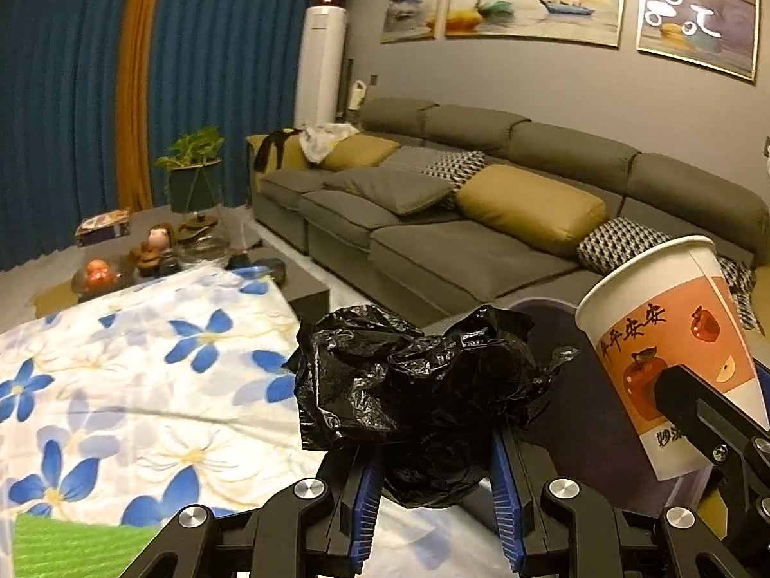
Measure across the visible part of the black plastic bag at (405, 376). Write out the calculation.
Actual size: about 5.6 cm
Edges: (316, 324), (492, 427)
Size in pixels = sqrt((492 - 316)^2 + (427 - 324)^2) = 204 px
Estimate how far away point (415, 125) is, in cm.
222.6
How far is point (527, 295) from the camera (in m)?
1.161
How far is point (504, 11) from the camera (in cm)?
173.7
